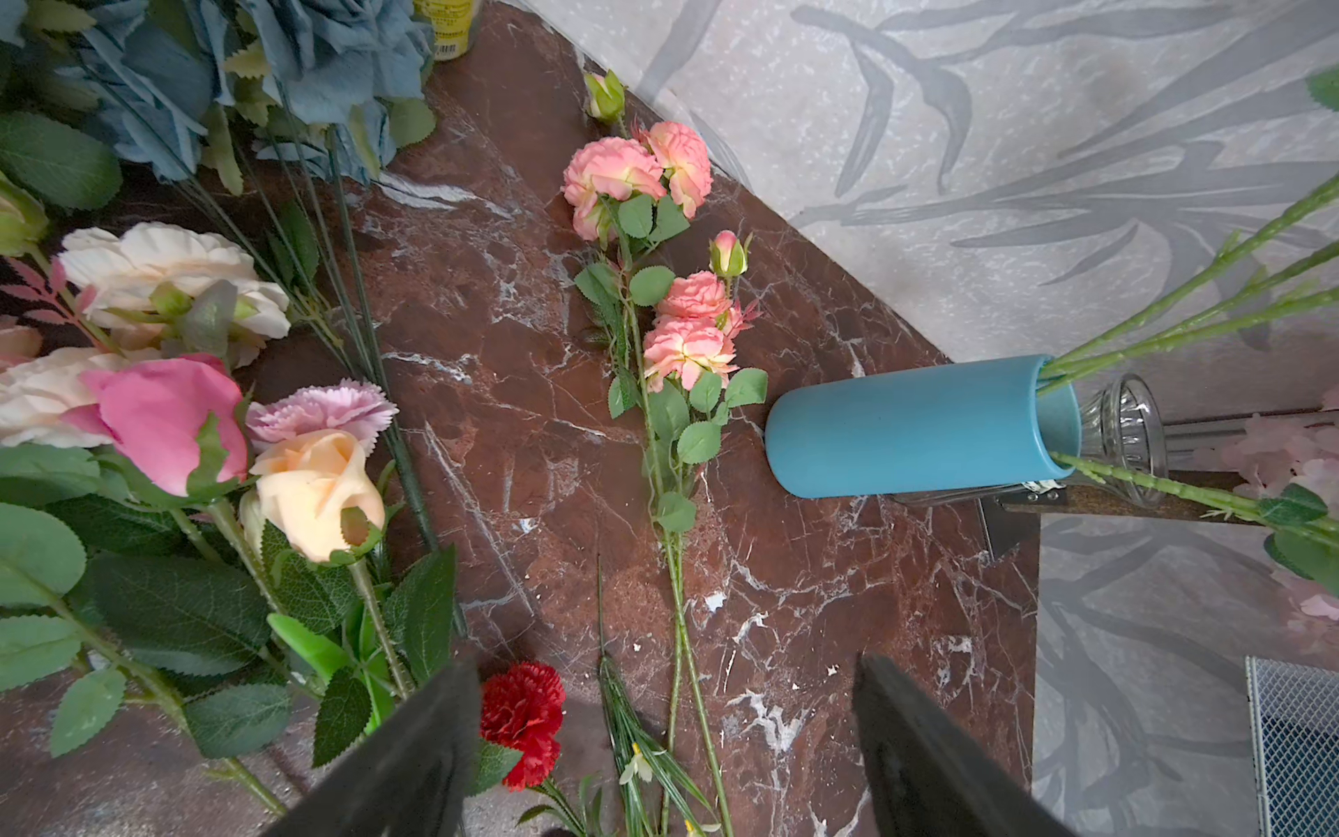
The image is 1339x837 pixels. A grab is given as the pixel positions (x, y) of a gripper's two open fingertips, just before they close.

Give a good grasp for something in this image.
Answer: [[576, 80], [622, 136]]

